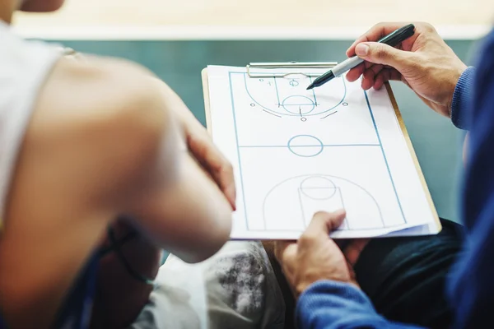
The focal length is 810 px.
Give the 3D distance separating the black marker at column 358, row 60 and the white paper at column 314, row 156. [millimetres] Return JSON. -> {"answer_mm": 150}
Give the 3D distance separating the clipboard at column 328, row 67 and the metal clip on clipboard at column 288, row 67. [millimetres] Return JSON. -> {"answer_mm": 49}
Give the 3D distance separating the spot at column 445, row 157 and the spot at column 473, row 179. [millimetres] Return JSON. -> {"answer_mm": 516}
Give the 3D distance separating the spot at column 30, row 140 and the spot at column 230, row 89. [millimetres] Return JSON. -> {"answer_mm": 378}
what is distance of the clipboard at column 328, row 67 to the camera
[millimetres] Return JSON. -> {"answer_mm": 1010}
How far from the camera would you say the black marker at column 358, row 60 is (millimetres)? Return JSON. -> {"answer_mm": 970}
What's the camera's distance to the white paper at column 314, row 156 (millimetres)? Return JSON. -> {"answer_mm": 896}
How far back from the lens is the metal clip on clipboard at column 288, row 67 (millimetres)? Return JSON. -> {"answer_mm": 1007}
